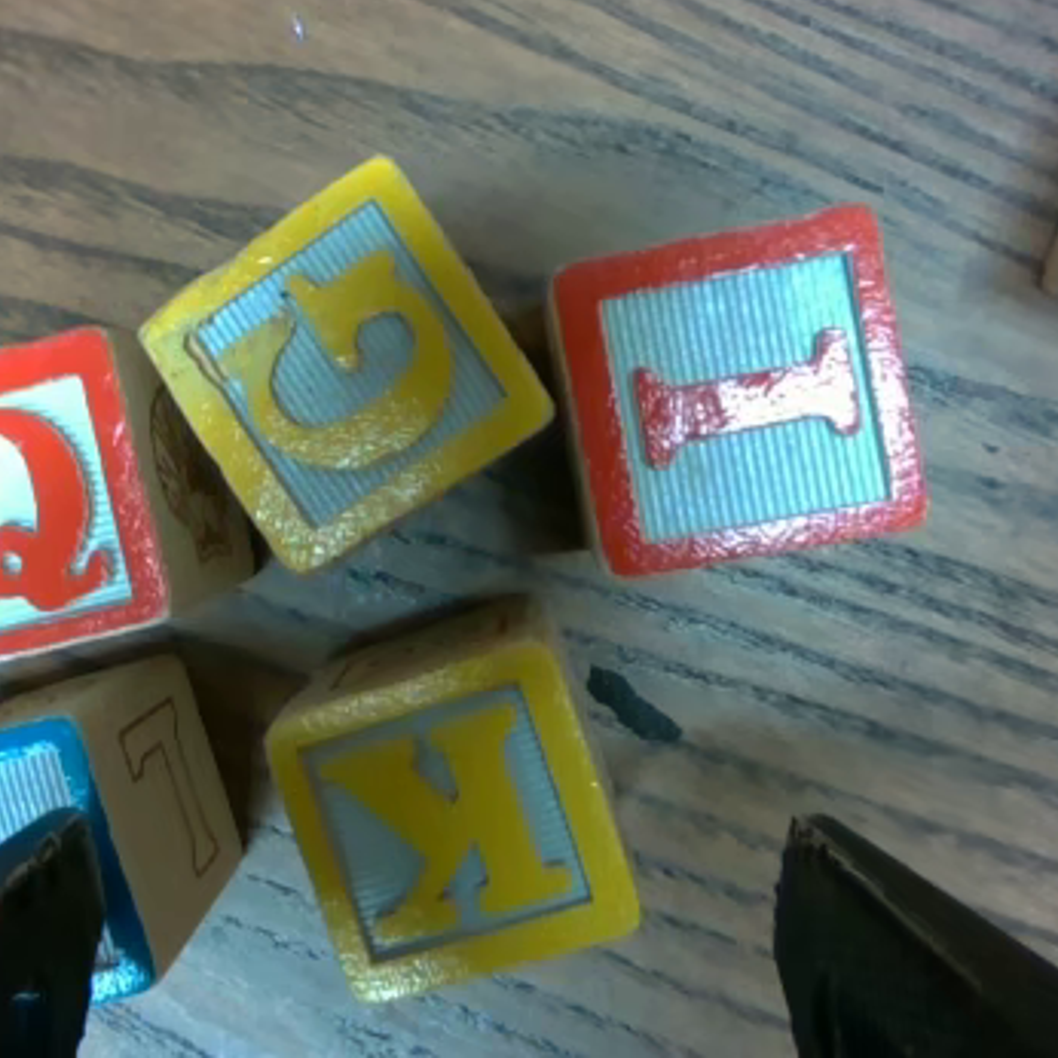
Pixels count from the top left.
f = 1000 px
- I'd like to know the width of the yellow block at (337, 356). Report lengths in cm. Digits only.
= 2.9
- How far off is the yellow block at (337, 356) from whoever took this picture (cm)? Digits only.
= 9.1
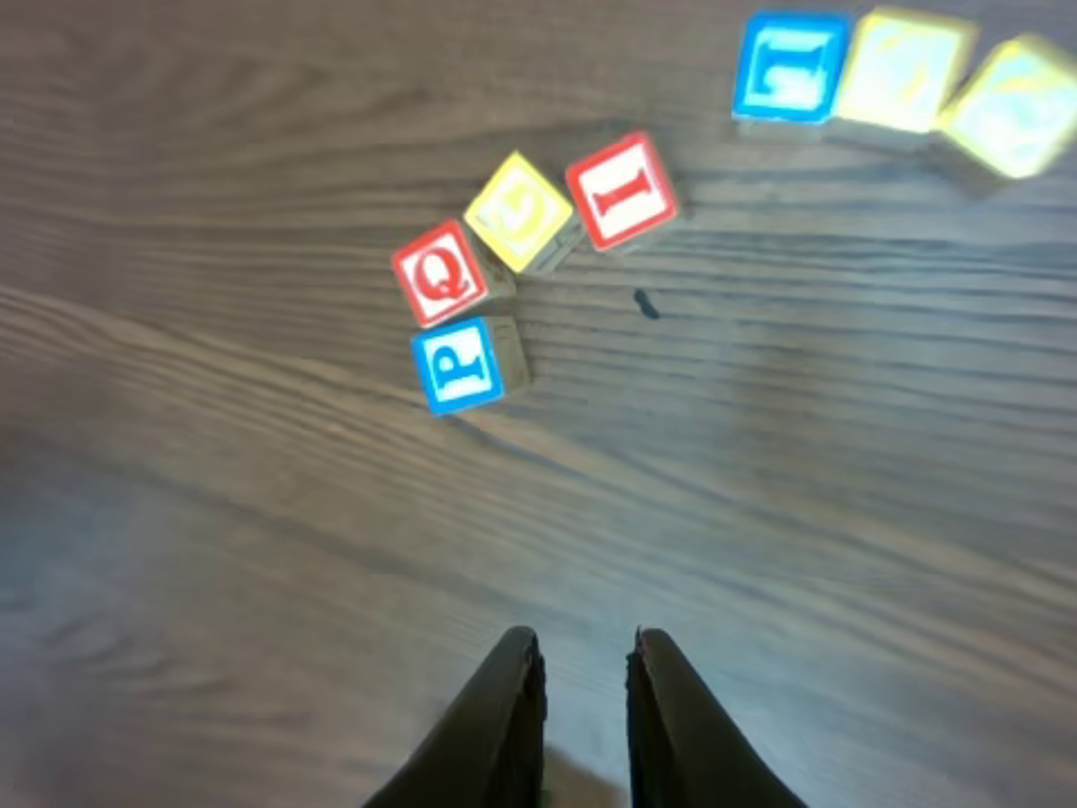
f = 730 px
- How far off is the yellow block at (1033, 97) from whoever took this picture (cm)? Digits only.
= 19.9
